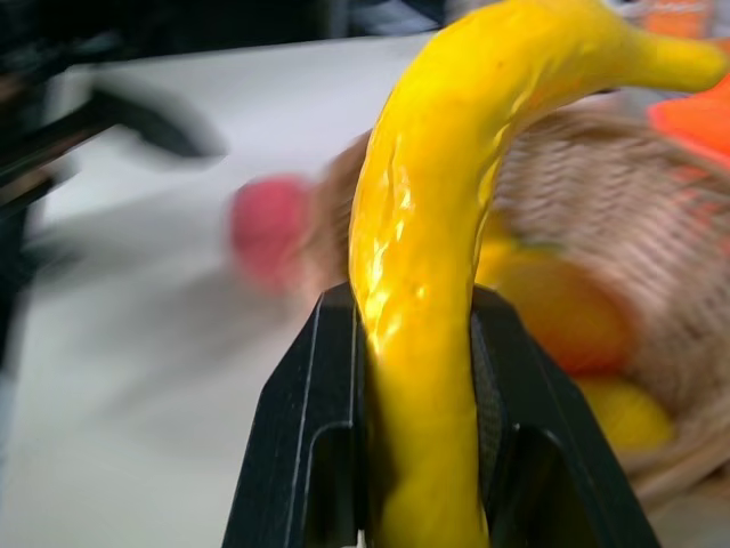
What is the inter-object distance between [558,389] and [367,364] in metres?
0.027

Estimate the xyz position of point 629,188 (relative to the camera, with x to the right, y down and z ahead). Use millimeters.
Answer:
(138, -43, 230)

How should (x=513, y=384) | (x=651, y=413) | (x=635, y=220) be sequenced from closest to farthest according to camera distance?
(x=513, y=384), (x=651, y=413), (x=635, y=220)

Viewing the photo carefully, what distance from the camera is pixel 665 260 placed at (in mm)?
224

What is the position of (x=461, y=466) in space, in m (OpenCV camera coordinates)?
(0.015, 0.028, 0.065)

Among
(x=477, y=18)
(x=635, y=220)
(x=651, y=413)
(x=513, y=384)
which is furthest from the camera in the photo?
(x=635, y=220)

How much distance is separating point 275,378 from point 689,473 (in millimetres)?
107

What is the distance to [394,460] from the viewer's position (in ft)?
0.213

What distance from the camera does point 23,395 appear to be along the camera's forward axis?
0.228 meters

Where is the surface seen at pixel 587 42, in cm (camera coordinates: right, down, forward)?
(4.5, -4.6, 8.8)

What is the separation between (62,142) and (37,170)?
2.1 centimetres

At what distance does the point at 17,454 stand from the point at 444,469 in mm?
229

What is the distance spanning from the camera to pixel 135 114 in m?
0.181

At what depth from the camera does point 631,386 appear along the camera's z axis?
189mm

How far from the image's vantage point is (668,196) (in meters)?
0.214

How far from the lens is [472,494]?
65 millimetres

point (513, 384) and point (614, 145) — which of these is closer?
point (513, 384)

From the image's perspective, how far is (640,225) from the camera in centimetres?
23.3

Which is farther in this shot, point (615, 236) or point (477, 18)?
point (615, 236)

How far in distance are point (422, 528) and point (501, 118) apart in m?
0.068

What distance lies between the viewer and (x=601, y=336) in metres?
0.189

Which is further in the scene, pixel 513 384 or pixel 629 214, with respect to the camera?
pixel 629 214
